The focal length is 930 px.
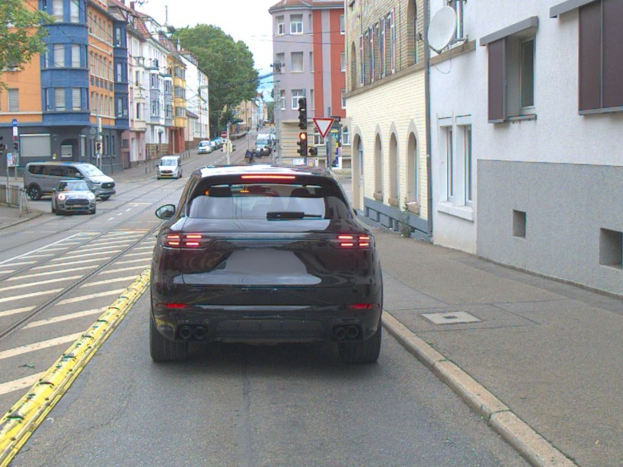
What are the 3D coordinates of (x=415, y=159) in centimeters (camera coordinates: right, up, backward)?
(263, 181, -2384)

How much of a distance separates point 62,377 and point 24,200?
3920 centimetres

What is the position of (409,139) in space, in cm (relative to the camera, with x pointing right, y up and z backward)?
(248, 225, -2365)

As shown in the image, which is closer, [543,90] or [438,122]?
[543,90]

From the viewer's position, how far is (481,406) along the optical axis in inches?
264

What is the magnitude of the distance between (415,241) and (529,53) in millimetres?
7855

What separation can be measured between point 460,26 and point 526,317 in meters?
9.93

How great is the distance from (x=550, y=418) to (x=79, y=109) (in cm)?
7125

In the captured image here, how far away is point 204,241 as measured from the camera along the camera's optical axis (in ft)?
24.0

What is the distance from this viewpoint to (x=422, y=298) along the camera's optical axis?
1185cm

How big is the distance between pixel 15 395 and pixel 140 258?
1263 cm

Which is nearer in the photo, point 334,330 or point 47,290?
point 334,330

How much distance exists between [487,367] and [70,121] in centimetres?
6914

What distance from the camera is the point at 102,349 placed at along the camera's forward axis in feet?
27.8

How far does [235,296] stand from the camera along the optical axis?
7166mm

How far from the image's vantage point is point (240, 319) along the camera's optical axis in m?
7.11

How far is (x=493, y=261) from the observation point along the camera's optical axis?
52.2 feet

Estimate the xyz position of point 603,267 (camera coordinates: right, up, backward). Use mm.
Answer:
(3478, -384, -11416)

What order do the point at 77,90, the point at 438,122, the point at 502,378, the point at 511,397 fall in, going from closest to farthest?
the point at 511,397 < the point at 502,378 < the point at 438,122 < the point at 77,90

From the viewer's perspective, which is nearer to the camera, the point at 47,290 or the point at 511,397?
the point at 511,397

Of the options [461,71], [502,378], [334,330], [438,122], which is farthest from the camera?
[438,122]

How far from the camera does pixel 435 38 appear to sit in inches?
695

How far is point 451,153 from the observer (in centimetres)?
2015
